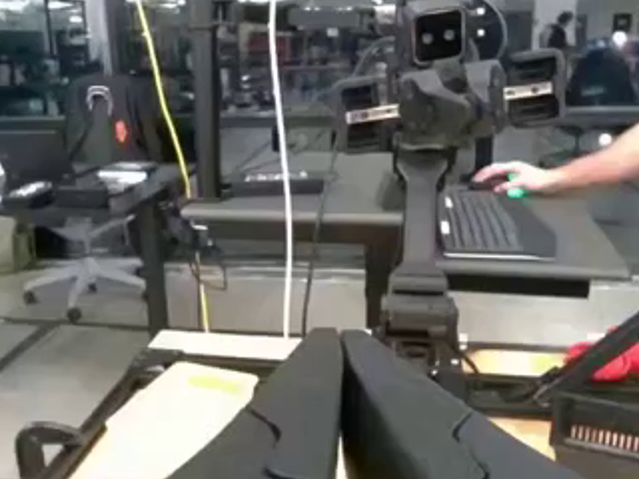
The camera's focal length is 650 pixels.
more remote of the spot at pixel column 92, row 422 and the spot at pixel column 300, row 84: spot at pixel column 300, row 84
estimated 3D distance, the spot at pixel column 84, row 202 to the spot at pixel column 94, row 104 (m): 1.14
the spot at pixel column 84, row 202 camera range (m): 2.04
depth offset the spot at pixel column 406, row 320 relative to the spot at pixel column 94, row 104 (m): -2.26
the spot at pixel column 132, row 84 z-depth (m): 3.00
